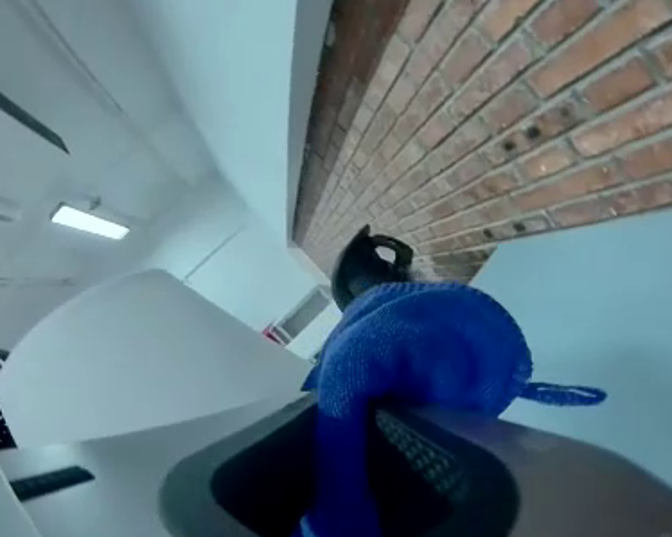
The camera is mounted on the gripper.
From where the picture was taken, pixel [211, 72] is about 38.3 in away.
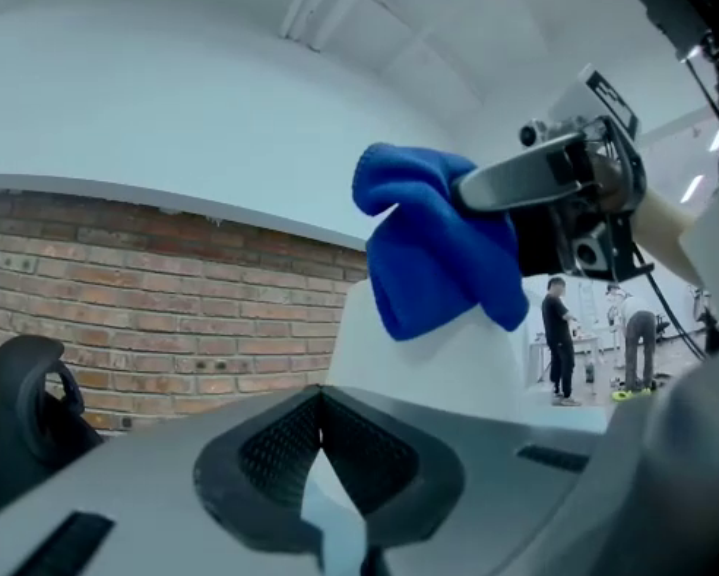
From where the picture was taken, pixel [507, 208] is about 4.5 in away.
